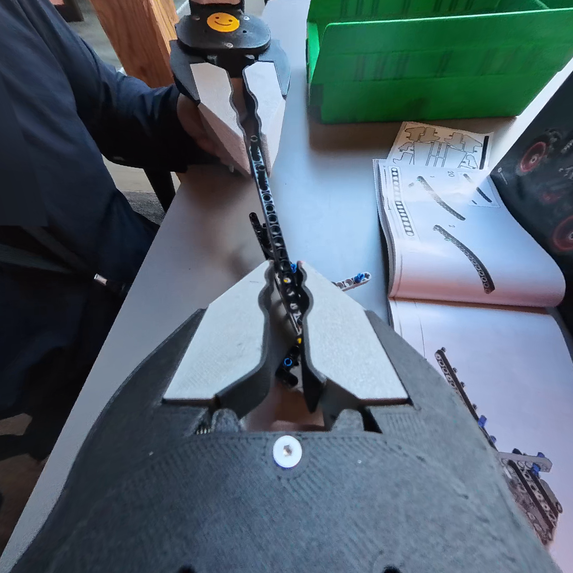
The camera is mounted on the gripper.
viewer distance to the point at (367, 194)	27.3 cm.
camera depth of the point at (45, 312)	23.2 cm.
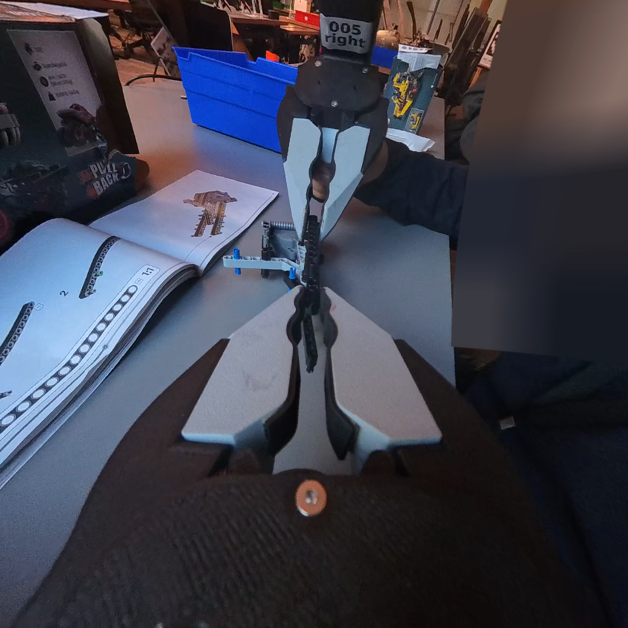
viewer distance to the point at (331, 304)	11.6 cm.
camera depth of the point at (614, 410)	17.5 cm.
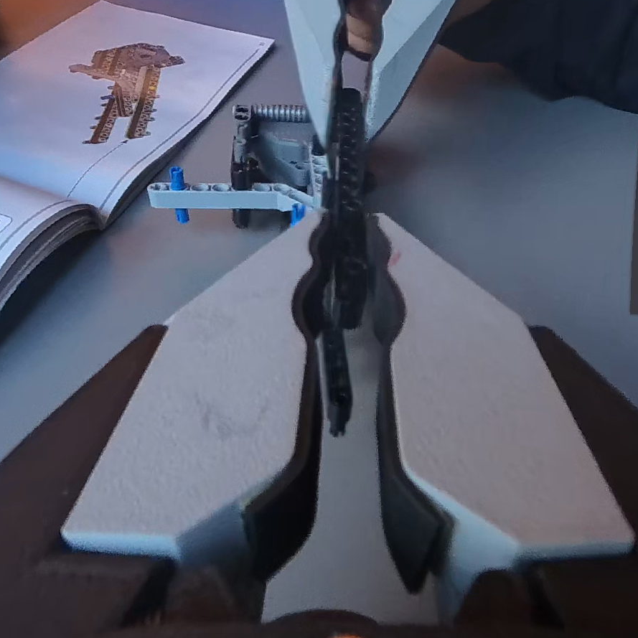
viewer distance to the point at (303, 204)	23.0 cm.
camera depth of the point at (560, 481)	7.1 cm.
